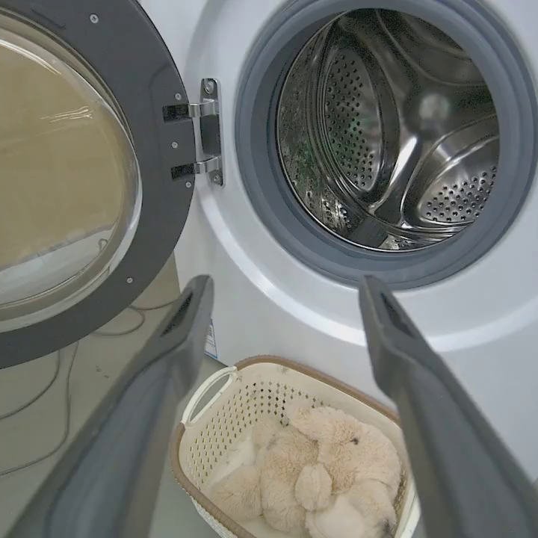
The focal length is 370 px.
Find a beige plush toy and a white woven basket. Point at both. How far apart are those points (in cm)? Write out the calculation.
Beige plush toy: pixel (319, 484), depth: about 44.7 cm
White woven basket: pixel (269, 382), depth: about 60.7 cm
Gap in the image plane: about 10.1 cm
Depth gap = 60.7 - 44.7 = 16.0 cm
Straight-line distance = sqrt(gap in the image plane^2 + depth gap^2) = sqrt(10.1^2 + 16.0^2) = 18.9 cm
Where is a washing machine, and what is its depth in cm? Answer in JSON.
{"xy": [481, 150], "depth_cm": 65.8}
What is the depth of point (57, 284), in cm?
39.6
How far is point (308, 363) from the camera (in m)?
0.585
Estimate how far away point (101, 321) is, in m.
0.492
